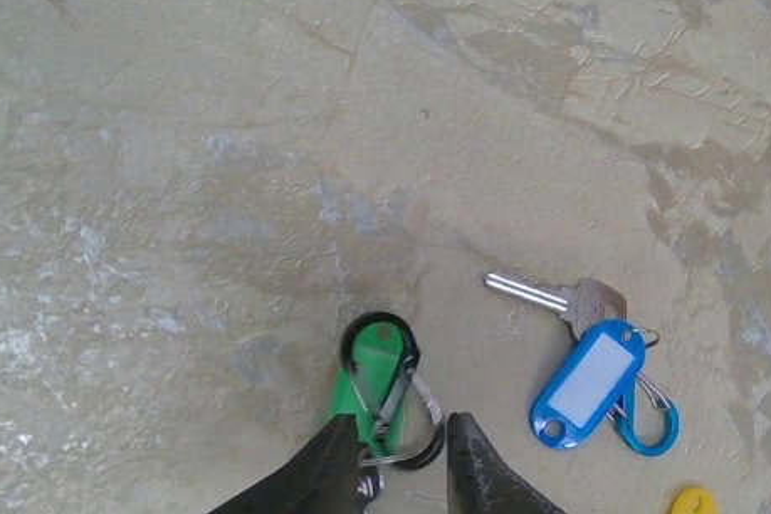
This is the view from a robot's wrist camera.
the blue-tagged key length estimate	48 millimeters
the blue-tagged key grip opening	22 millimeters
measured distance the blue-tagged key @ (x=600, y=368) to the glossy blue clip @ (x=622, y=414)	20 millimeters
